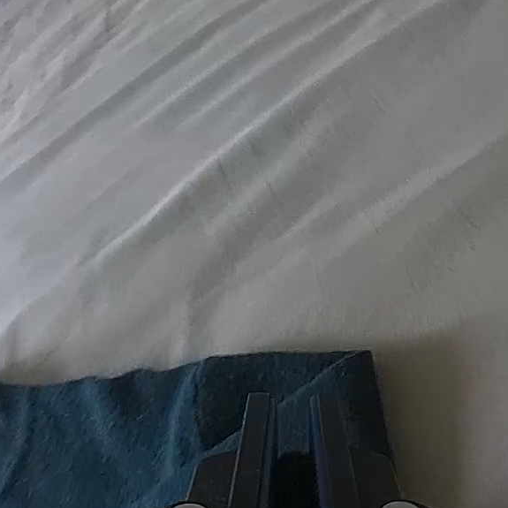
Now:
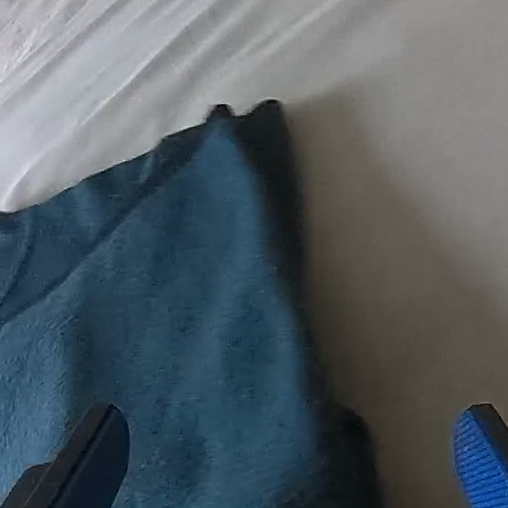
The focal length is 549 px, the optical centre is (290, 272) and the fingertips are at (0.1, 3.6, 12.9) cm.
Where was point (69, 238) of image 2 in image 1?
[77, 446]
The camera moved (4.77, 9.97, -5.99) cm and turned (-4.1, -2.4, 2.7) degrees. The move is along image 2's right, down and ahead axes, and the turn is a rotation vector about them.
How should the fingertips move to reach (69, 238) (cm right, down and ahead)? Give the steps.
Match in image 1: (77, 446)
Lens distortion: too large to triangulate
Depth ~ 31.8 cm
Right of the camera ~ -13.6 cm
Down from the camera ~ -2.1 cm
From the fingertips = (right, down, depth) - fingertips = (-13.6, -2.1, 31.8) - (0.1, 3.6, 12.9) = (-13.7, -5.7, 18.9) cm
Between the fingers? no
